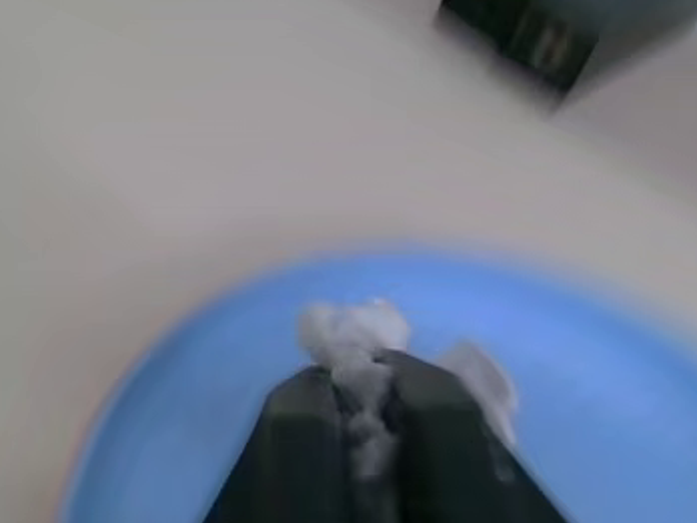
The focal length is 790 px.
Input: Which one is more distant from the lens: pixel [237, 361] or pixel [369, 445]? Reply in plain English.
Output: Of pixel [237, 361] and pixel [369, 445], the more remote from the camera is pixel [237, 361].
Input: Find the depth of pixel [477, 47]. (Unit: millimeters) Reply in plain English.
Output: From the viewpoint of this photo, pixel [477, 47] is 421mm away.
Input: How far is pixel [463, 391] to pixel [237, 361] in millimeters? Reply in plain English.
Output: In the real scene, pixel [463, 391] and pixel [237, 361] are separated by 134mm, point to point.
